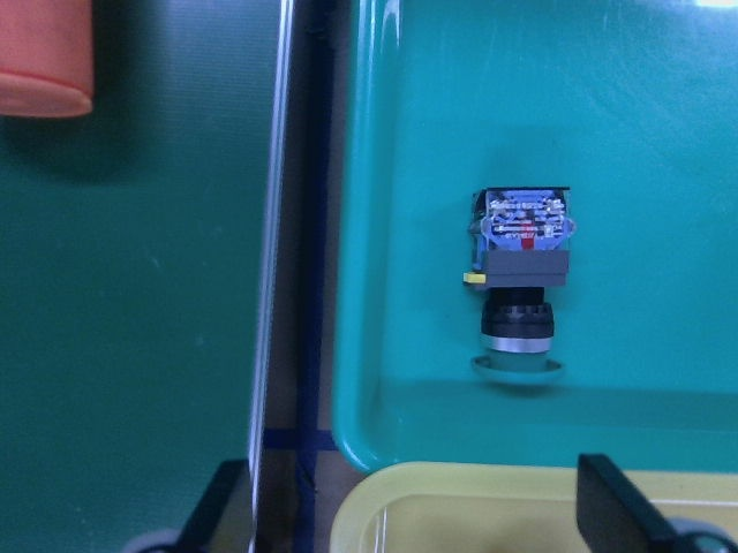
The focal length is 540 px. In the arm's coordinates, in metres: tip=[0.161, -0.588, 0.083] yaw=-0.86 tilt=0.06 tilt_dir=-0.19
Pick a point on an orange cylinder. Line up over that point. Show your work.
Orange cylinder: at (44, 33)
Spot straight below the gripper: (389, 389)
Error right in the image ≈ -0.100 m
Error up in the image ≈ 0.129 m
Image right, in the arm's axes = (cos(yaw), sin(yaw)) = (cos(-0.86), sin(-0.86)) = (0.652, -0.758)
Image up, in the arm's axes = (-sin(yaw), cos(yaw)) = (0.758, 0.652)
Move = error right × image right + error up × image up = -0.100 × (0.652, -0.758) + 0.129 × (0.758, 0.652) = (0.033, 0.160) m
New position = tip + move = (0.161, -0.588) + (0.033, 0.160) = (0.194, -0.428) m
Distance to move = √(0.033² + 0.160²) = 0.163 m
Lined up to begin with (within 0.02 m)? 0.163 ≥ 0.02, so no
